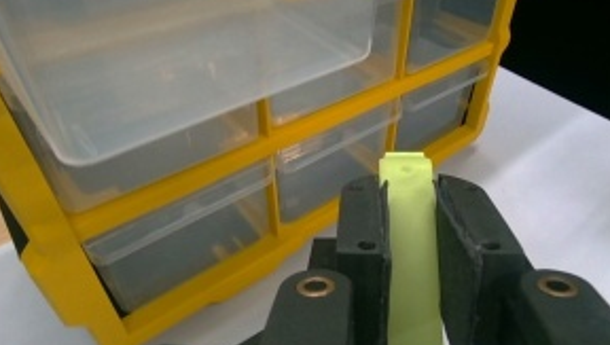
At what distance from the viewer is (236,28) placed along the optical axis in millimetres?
150

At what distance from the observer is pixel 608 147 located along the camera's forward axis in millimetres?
482

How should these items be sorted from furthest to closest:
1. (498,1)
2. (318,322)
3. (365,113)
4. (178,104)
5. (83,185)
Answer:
1. (498,1)
2. (365,113)
3. (83,185)
4. (178,104)
5. (318,322)

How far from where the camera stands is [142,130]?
0.145 metres

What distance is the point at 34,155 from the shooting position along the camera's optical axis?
215 millimetres

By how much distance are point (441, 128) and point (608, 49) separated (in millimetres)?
744

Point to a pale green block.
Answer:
(414, 261)

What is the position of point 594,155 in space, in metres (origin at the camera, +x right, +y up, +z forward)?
(0.316, 0.019, 0.470)

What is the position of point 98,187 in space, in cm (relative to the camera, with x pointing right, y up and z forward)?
(-10.3, -0.8, 24.6)

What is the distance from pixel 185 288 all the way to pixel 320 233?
119mm

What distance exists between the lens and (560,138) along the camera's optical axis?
1.623 ft

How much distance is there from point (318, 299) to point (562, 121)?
551mm

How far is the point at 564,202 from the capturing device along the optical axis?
417 millimetres

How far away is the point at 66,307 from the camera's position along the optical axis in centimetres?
26.0

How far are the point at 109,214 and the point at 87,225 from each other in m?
0.011

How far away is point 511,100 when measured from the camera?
55.4 centimetres

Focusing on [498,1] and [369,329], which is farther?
[498,1]

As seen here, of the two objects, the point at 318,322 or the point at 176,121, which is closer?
the point at 318,322
